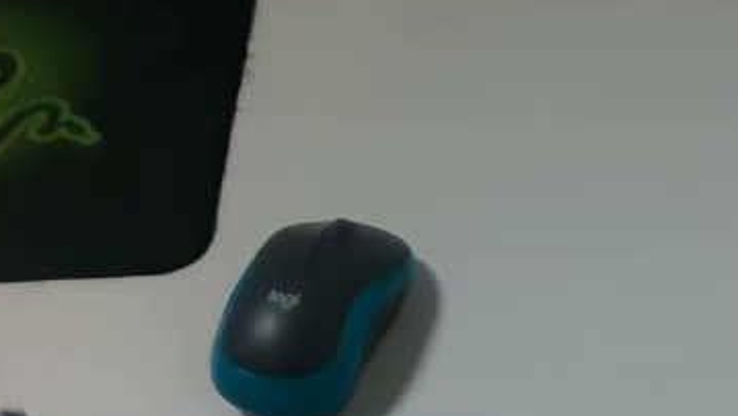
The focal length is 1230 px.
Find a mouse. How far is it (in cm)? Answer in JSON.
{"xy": [313, 322], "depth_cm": 43.0}
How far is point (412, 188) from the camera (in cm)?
51.1
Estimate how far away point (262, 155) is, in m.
0.527
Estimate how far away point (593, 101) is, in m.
0.534
